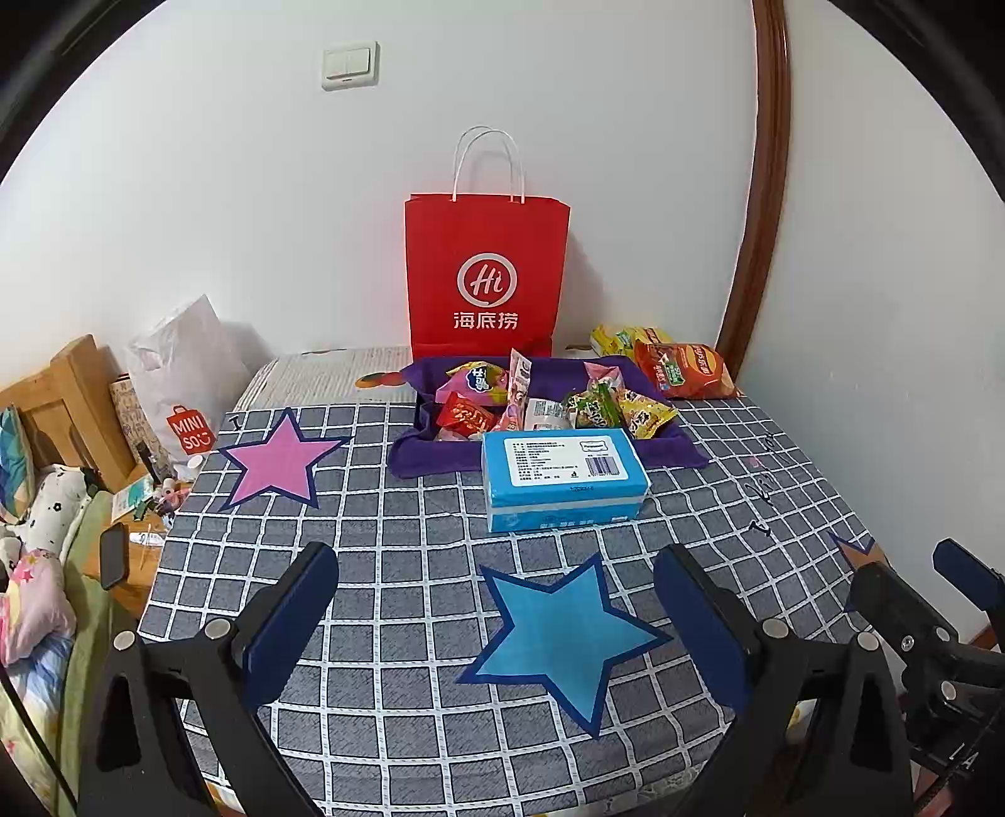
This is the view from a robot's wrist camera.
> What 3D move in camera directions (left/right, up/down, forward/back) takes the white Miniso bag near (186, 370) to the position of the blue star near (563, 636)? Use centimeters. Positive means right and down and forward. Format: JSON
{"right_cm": 54.2, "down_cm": 26.5, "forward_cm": -18.3}
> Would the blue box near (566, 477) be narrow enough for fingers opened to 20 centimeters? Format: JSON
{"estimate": true}
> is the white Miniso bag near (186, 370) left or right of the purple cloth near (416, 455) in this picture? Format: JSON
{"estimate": "left"}
